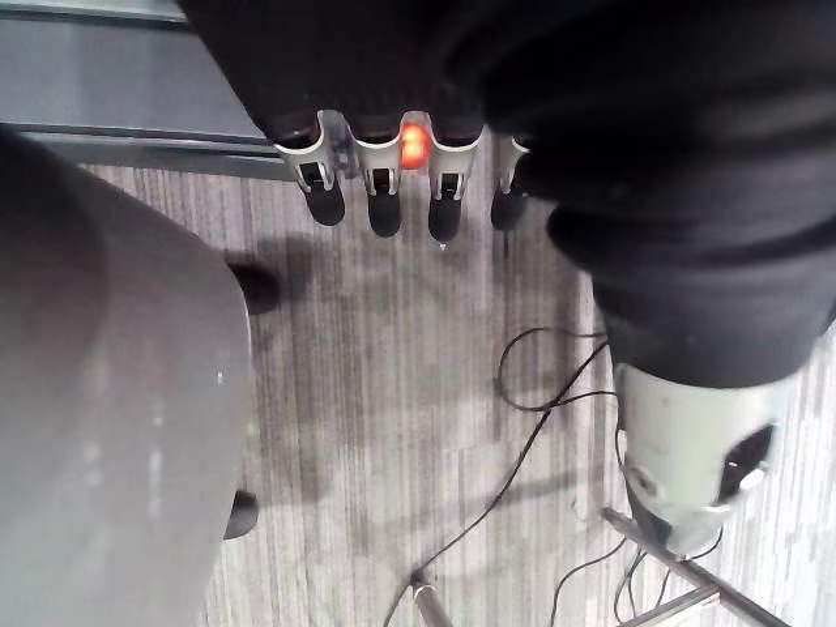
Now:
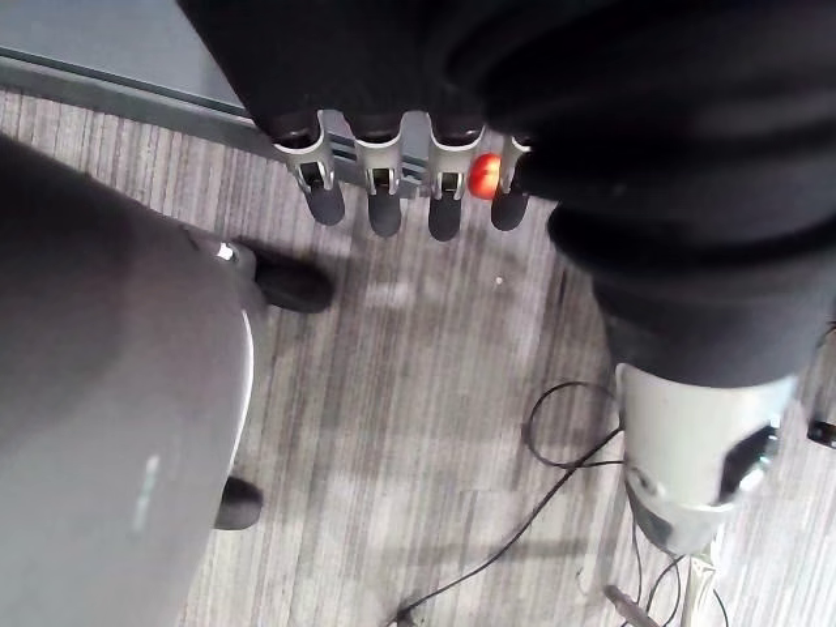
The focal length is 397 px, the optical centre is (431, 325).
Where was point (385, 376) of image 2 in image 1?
[351, 362]
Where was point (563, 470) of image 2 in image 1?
[540, 413]
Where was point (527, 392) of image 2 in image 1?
[491, 348]
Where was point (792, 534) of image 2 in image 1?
hidden
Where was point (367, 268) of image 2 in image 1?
[308, 262]
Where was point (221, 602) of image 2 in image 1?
[241, 605]
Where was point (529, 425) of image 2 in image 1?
[499, 378]
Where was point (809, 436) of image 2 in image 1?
hidden
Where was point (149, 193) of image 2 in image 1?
hidden
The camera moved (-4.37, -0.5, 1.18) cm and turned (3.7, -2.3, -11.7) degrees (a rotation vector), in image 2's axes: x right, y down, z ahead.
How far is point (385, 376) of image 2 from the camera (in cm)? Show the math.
Same point in image 1: (351, 362)
Lens distortion: small
Without the rotation = (351, 362) rotated by (-3.7, 2.3, 11.7) degrees = (358, 372)
Parallax in x = 358 - 385 = -27 px
Pixels from centre = 358 - 431 = -73 px
Depth = (focal length · move right - pixels from centre · move ahead) / parallax = (397 · (-4.37) - (-73) · 1.18) / (-27) = (-1734.89 - (-86.14)) / (-27) = -1648.75 / (-27) = 61.1 cm
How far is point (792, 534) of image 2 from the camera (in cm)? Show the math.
Same point in image 1: hidden, so can't triangulate
Depth by eye ≈ 90.1 cm
